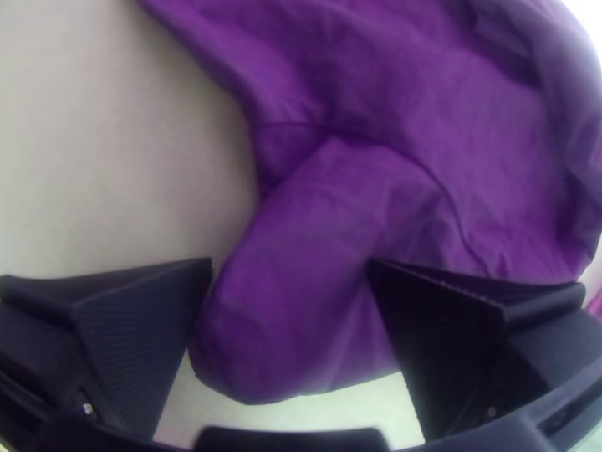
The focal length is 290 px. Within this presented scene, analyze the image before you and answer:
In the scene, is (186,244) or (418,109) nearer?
(418,109)

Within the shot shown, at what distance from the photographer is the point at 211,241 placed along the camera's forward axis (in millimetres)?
121

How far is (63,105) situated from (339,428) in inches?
9.35

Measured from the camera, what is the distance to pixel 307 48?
101 millimetres

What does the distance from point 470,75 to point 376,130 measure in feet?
0.21

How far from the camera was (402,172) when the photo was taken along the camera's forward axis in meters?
0.10

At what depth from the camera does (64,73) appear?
0.10 metres

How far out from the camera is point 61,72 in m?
0.10

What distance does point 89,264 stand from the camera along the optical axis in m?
0.12

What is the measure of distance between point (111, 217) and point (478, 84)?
0.618 feet

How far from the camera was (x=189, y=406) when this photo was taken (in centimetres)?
12.6

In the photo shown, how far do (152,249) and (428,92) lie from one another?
13.8 cm

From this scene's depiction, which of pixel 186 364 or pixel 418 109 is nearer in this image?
pixel 418 109

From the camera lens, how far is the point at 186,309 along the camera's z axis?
3.56 inches

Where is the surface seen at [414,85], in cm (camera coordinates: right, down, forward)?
(4.6, -5.4, 9.8)

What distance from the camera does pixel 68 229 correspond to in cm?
11.2

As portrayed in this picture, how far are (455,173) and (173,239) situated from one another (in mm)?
124

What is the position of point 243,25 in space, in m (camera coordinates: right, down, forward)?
(-0.025, -0.088, 0.102)

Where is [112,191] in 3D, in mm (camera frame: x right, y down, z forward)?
(-89, -14, 114)

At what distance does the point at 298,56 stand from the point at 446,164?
0.07 m
